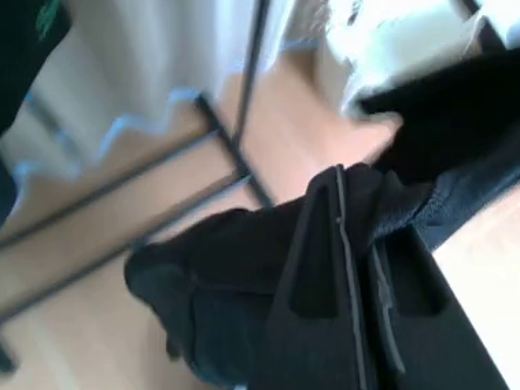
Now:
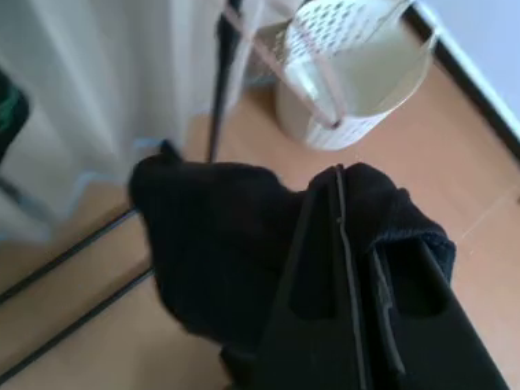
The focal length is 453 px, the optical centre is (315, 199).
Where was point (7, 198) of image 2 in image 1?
[42, 127]
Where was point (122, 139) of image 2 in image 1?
[161, 86]
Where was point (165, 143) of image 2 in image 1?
[201, 98]
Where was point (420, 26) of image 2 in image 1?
[467, 0]
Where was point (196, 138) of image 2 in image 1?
[230, 99]
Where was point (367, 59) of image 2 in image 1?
[412, 30]
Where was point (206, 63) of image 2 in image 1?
[249, 16]
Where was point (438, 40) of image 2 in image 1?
[483, 19]
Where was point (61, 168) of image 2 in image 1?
[98, 106]
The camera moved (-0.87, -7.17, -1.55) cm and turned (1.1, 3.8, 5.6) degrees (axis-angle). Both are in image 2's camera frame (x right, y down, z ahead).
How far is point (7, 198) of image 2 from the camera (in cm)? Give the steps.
Same point in image 1: (42, 127)
Lens distortion: small
Without the rotation = (42, 127) rotated by (-1.1, -3.8, -5.6) degrees = (-6, 162)
Disparity in y = 162 - 198 = -36 px
Pixels from centre = 162 - 199 = -37 px
Depth = (focal length * move down - pixels from centre * move ahead) / disparity = (453 * (-7.17) - (-37) * (-1.55)) / (-36) = (-3248.01 - 57.35) / (-36) = -3305.36 / (-36) = 91.8 cm
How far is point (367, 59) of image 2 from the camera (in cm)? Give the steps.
Same point in image 1: (412, 30)
Lens distortion: small
Without the rotation = (412, 30) rotated by (-1.1, -3.8, -5.6) degrees = (364, 35)
Disparity in y = 35 - 59 = -24 px
Pixels from centre = 35 - 199 = -164 px
Depth = (focal length * move down - pixels from centre * move ahead) / disparity = (453 * (-7.17) - (-164) * (-1.55)) / (-24) = (-3248.01 - 254.2) / (-24) = -3502.21 / (-24) = 145.9 cm
